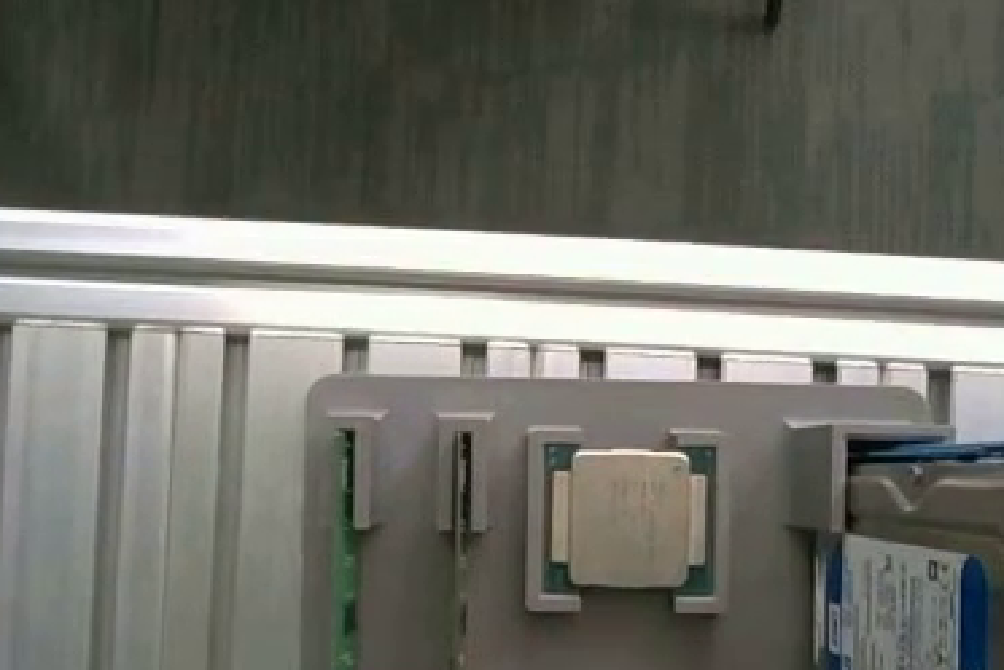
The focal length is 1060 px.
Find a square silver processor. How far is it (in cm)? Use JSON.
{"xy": [625, 512], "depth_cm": 33.6}
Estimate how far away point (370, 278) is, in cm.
36.1
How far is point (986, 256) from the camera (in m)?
1.225
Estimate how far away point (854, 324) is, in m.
0.364
